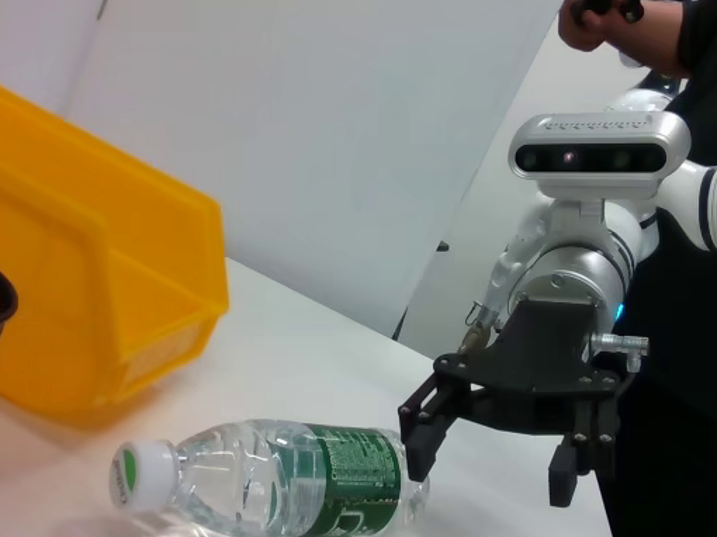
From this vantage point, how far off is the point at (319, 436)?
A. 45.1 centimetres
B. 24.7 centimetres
A
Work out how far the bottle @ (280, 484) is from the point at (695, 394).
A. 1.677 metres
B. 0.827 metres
B
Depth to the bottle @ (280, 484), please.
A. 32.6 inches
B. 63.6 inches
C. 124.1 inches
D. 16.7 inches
D
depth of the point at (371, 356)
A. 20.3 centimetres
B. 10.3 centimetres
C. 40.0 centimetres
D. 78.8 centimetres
D
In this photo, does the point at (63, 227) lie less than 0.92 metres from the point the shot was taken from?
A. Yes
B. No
A
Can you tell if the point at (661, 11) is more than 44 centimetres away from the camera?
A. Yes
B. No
A
